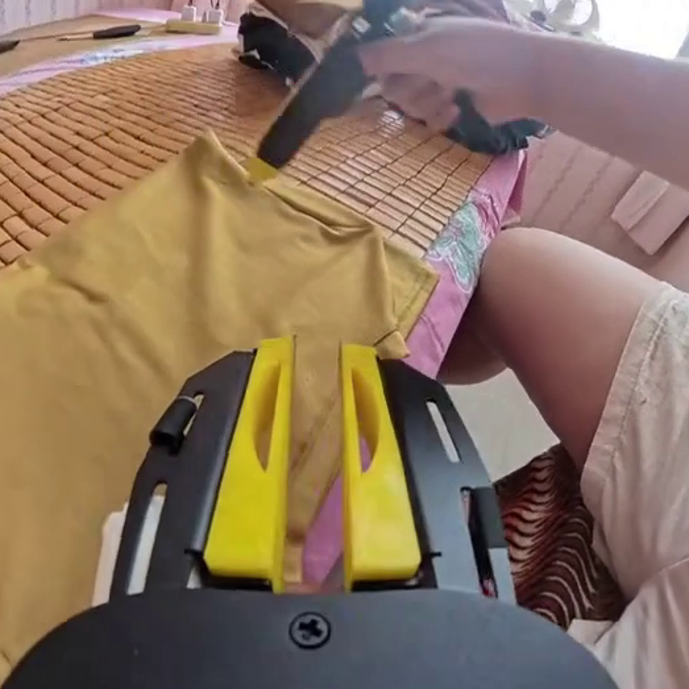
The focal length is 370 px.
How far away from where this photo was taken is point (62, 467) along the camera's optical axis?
6.33 inches

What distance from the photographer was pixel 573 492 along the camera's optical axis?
274 millimetres

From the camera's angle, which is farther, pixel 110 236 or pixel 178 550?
pixel 110 236

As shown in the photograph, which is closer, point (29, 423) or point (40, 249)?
point (29, 423)

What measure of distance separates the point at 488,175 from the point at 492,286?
27.5 cm

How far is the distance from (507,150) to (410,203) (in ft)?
1.299

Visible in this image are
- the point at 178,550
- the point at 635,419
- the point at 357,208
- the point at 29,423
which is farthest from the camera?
the point at 357,208

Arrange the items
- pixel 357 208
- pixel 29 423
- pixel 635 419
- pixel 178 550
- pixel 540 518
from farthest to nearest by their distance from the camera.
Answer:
pixel 357 208, pixel 540 518, pixel 635 419, pixel 29 423, pixel 178 550

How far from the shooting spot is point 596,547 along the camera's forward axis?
0.739 ft

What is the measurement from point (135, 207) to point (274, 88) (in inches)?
17.92

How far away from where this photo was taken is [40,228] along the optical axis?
0.827 ft

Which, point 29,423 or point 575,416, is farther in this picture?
point 575,416

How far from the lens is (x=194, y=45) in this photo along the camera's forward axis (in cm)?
72.1

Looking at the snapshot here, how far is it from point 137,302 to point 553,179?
167.1 cm

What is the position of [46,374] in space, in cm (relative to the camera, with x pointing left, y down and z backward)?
(18.5, 2.0, -18.6)

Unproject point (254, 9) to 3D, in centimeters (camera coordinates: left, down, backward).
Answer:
(15.3, -60.0, -49.1)

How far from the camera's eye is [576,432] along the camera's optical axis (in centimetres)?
29.3

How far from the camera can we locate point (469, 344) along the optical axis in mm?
495

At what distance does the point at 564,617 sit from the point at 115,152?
0.609m

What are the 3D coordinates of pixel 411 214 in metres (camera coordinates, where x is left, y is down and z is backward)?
(-0.078, -0.148, -0.407)

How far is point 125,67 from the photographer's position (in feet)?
1.784

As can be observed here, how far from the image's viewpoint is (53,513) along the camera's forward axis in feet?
0.476

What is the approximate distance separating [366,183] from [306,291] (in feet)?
0.689
